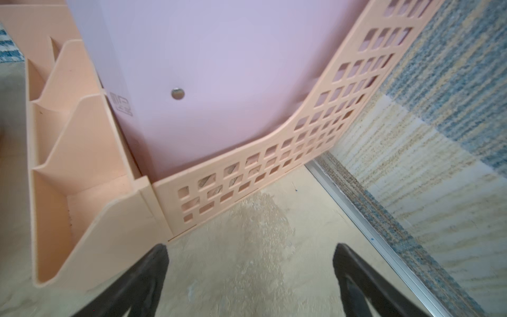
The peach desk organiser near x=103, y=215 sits 7.8 cm from the gripper's fingertips.
